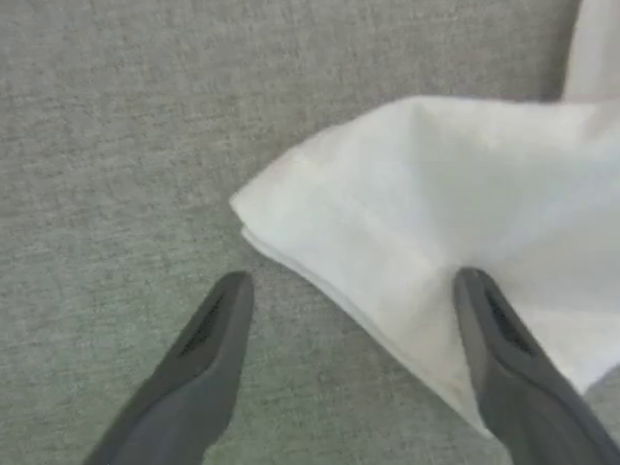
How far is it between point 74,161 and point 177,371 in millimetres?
54

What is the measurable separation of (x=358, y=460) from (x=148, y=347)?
5.1 cm

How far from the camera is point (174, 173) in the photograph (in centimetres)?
10.8

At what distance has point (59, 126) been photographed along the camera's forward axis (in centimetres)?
10.9

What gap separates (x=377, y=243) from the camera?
0.106 m

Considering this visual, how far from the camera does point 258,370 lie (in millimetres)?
109

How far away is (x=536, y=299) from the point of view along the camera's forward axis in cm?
10.6

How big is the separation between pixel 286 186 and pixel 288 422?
5.1cm

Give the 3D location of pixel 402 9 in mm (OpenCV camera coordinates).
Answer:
(19, -46, 105)

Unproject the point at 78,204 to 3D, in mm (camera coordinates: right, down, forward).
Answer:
(-48, -6, 109)

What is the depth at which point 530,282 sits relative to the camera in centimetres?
10.4

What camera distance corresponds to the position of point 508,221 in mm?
100

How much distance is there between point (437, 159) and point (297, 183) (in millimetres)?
28

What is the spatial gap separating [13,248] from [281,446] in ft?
0.234

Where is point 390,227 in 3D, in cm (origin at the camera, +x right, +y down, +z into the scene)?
(1.7, -0.1, 10.5)

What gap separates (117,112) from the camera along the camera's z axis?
10.8cm

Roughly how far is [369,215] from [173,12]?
5.8cm

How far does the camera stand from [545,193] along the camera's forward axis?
96 millimetres
